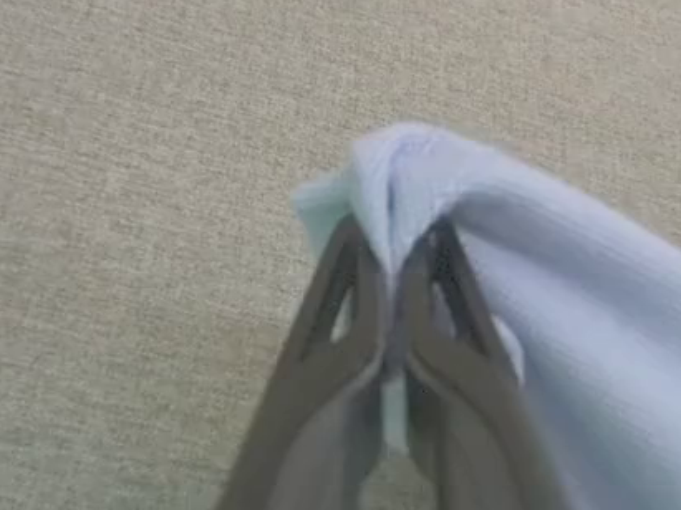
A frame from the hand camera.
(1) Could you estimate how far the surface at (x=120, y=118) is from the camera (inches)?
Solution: 7.9in
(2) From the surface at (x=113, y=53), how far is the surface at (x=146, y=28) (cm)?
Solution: 1.3cm
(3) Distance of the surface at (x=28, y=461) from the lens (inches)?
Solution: 6.4in
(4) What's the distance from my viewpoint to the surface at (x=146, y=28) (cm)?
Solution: 21.6cm
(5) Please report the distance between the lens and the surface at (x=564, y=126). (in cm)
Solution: 24.3cm
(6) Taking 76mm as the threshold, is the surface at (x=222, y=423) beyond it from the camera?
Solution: yes
